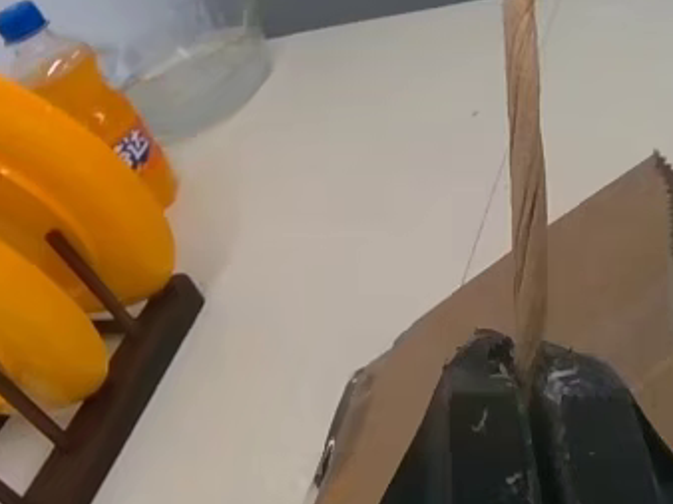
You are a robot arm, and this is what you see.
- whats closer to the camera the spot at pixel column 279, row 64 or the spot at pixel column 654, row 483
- the spot at pixel column 654, row 483
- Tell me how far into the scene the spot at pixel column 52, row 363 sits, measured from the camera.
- 367 mm
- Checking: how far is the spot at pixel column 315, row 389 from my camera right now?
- 386 mm
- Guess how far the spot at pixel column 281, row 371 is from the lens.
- 405 mm
